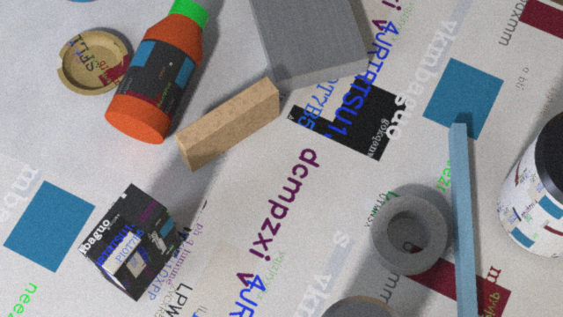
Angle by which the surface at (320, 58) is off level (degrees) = 0
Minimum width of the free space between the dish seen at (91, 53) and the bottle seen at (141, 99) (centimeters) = 1.1
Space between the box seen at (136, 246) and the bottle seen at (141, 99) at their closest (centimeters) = 5.6
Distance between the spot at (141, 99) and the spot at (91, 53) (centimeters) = 9.2
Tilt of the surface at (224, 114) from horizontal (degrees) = 0
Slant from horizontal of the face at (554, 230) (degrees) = 90
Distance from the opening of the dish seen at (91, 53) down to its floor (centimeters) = 0.6
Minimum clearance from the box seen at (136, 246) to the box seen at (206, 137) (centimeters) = 4.7
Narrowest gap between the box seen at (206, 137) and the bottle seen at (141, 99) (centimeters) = 1.3
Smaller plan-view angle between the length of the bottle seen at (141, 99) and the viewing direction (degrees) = 22
